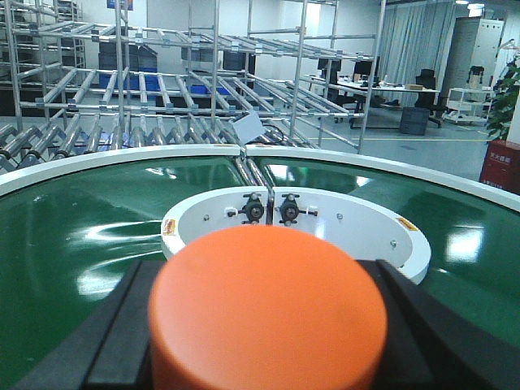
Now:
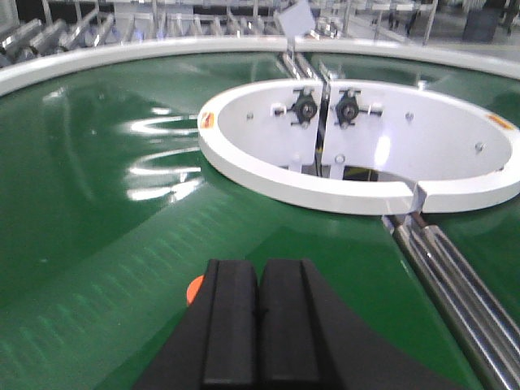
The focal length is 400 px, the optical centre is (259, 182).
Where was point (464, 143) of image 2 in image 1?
[383, 239]
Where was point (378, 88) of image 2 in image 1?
[313, 193]
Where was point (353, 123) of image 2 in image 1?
[294, 222]
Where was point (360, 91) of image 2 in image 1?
[299, 195]
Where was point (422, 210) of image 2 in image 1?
hidden
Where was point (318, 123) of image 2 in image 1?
[265, 220]
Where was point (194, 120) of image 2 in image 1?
[156, 223]
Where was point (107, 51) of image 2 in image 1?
[78, 159]
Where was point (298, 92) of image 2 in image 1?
[248, 196]
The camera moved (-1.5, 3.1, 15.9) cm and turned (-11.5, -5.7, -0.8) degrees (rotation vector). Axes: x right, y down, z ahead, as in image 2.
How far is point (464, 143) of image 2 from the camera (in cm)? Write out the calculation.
In image 1: (383, 239)
Lens distortion: small
Corrected for the turn = (383, 239) rotated by (11.5, 5.7, 0.8) degrees = (427, 161)
Parallax in x = 427 - 464 = -37 px
Pixels from centre = 427 - 259 = 168 px
Depth = (focal length × move right - pixels from centre × move ahead) / parallax = (400 × (-1.5) - 168 × 15.9) / (-37) = (-600 - 2671.2) / (-37) = -3271.2 / (-37) = 88.4 cm
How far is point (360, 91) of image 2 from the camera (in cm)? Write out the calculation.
In image 1: (299, 195)
Lens distortion: small
Corrected for the turn = (299, 195) rotated by (11.5, 5.7, 0.8) degrees = (341, 114)
Parallax in y = 114 - 91 = 23 px
Pixels from centre = 114 - 182 = -68 px
Depth = (focal length × move down - pixels from centre × move ahead) / parallax = (400 × 3.1 - (-68) × 15.9) / 23 = (1240 - (-1081.2)) / 23 = 2321.2 / 23 = 100.9 cm
